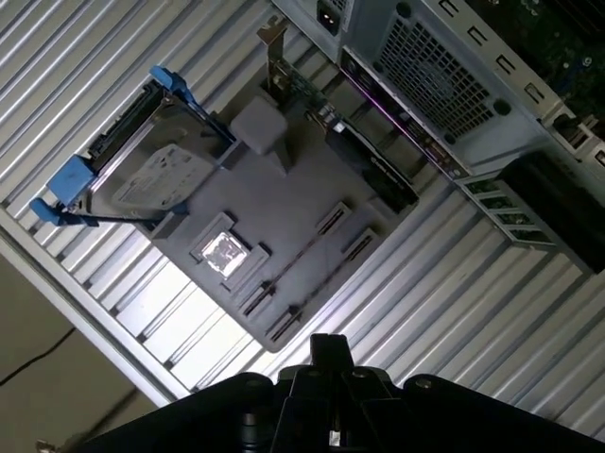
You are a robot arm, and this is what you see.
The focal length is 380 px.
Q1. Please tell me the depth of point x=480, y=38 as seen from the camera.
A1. 20.0 cm.

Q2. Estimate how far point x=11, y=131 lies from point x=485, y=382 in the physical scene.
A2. 55.2 cm.

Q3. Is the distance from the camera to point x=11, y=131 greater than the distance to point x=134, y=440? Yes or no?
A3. Yes.

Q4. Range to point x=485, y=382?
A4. 38.0 cm.

